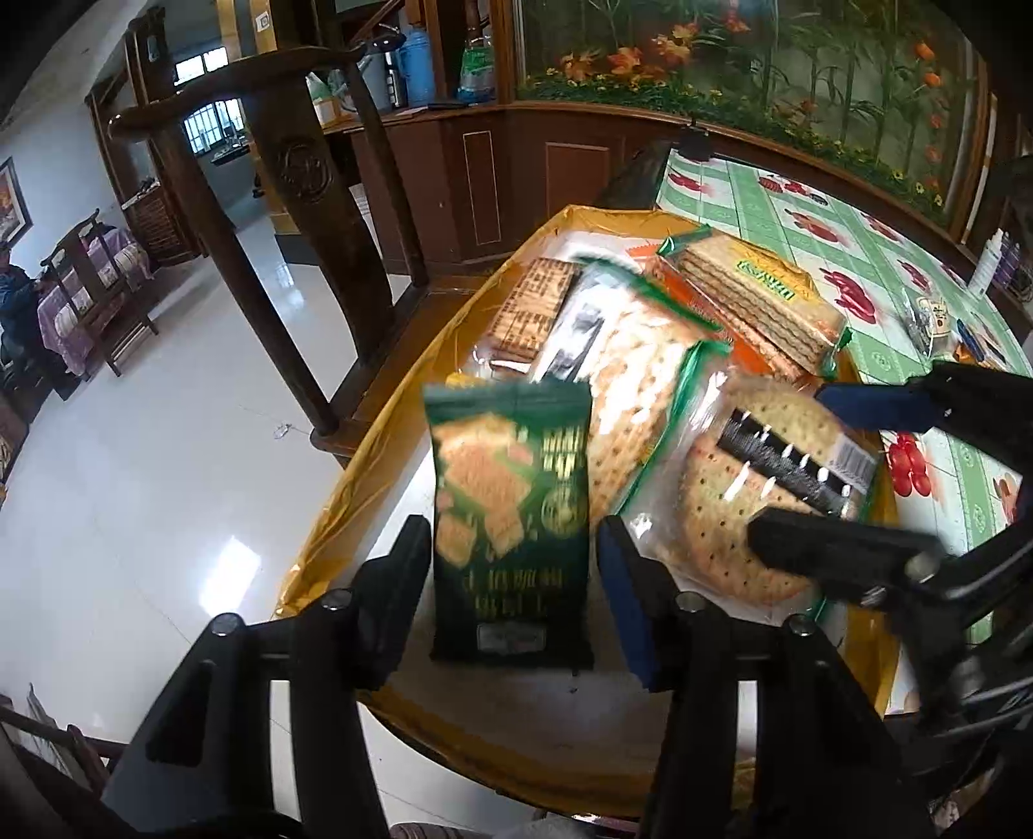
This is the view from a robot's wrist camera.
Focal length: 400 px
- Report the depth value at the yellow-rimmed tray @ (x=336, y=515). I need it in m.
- 0.113 m or so.
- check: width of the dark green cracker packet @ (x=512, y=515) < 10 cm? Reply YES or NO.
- YES
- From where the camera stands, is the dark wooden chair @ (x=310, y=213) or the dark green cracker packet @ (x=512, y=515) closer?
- It looks like the dark green cracker packet is nearer.
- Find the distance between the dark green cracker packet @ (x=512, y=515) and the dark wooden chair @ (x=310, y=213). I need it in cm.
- Approximately 49.4 cm.
